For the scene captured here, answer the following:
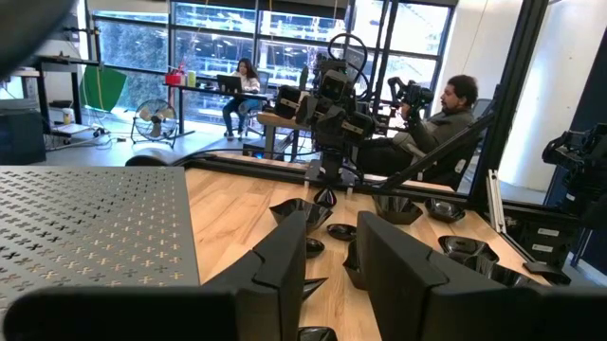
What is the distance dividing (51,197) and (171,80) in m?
4.603

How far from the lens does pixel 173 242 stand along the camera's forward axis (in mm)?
212

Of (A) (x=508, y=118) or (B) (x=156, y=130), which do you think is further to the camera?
(B) (x=156, y=130)

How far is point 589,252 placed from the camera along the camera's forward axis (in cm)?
248.0

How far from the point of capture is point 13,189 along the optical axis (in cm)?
25.7

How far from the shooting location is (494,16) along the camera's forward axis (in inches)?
131.39

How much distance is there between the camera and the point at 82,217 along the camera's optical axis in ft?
0.744

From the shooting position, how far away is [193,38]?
168.44 inches

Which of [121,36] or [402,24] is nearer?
[402,24]

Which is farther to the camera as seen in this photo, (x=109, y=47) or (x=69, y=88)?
(x=109, y=47)

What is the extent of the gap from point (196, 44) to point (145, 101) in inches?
42.85

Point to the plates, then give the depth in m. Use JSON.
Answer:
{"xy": [332, 228], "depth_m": 0.545}

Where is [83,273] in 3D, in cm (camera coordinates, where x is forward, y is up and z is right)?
(17.2, -5.6, -12.5)

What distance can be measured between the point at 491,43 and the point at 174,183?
4.058 meters

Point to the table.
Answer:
(365, 210)

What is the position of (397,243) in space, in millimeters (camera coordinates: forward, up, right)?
(79, -18, 24)

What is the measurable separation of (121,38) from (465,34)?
14.795 ft

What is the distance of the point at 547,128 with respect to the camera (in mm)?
3405

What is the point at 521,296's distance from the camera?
37mm
